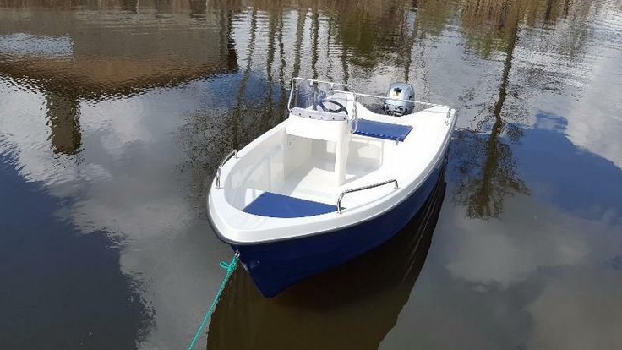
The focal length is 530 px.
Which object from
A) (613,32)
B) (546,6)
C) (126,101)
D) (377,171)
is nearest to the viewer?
(377,171)

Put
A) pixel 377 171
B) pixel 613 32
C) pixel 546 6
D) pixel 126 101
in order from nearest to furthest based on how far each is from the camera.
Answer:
1. pixel 377 171
2. pixel 126 101
3. pixel 613 32
4. pixel 546 6

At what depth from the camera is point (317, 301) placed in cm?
565

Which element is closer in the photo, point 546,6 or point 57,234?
point 57,234

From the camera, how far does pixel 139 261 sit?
6043 mm

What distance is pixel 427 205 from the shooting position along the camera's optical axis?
24.4ft

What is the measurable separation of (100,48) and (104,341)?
10.4 meters

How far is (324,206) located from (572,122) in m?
7.66

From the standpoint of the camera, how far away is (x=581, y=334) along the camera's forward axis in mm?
5367

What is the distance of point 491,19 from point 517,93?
8720 mm

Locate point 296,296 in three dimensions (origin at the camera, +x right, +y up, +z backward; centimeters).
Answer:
(-16, -131, -568)

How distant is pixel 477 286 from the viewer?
5.99 meters

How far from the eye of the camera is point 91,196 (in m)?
7.23

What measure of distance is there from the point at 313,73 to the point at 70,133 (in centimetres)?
577

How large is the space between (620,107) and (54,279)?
11705 millimetres

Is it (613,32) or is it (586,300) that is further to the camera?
(613,32)

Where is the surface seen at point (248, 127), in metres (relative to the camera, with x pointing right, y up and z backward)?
(-1.12, 0.87, -9.60)

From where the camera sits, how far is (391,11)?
20290 millimetres

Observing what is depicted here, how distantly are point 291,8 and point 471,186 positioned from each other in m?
12.6

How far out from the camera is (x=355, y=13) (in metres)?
19.2

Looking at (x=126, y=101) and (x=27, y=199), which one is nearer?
(x=27, y=199)

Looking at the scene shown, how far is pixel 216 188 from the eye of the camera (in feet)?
17.7

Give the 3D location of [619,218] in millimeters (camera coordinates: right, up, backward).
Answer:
(4462, -630, -7402)
